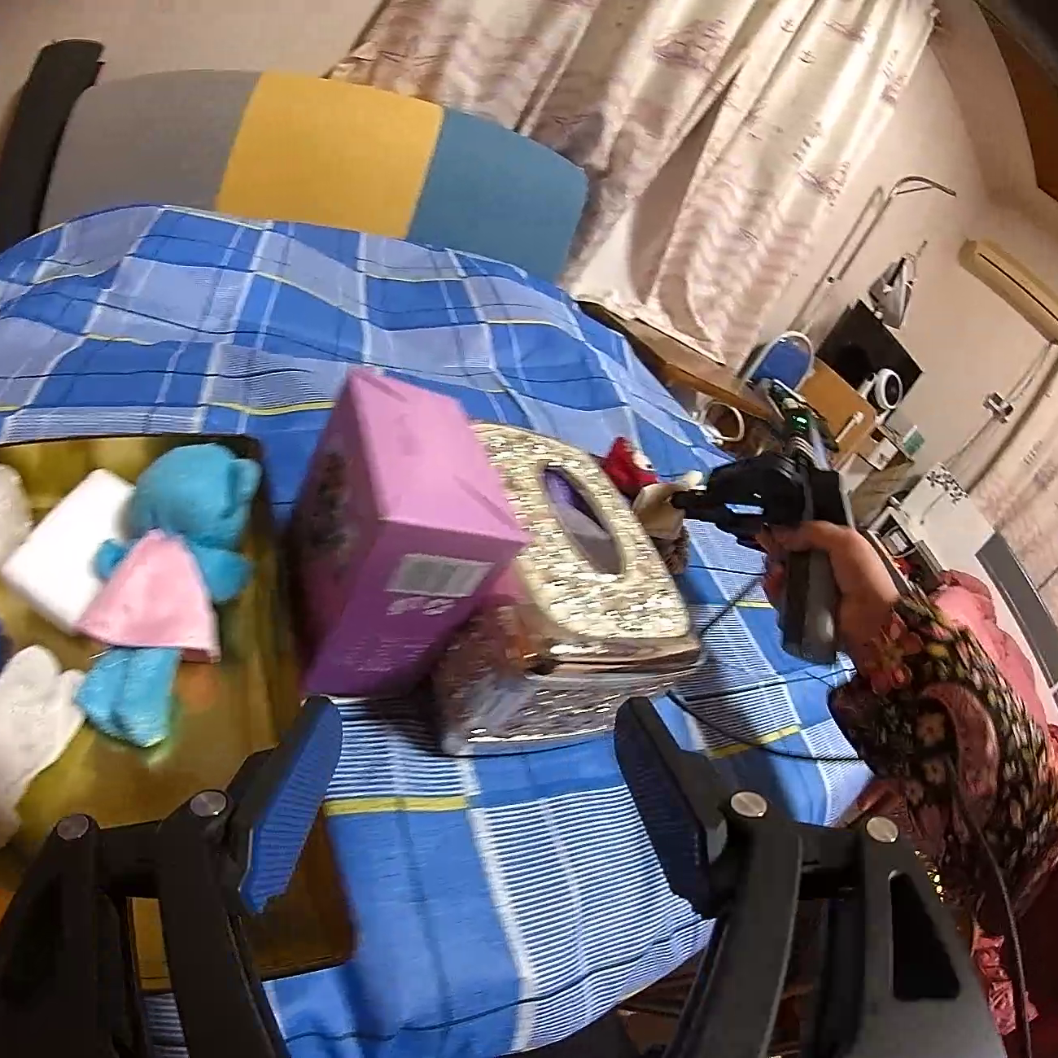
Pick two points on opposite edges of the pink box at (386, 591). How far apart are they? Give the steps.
Actual span ≈ 15.4 cm
Edge pixels: (350, 697), (452, 399)
Apparent span = √((452 - 350)² + (697 - 399)²) = 315 px
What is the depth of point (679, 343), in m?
1.279
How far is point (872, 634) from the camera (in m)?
0.241
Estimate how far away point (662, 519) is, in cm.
44.6
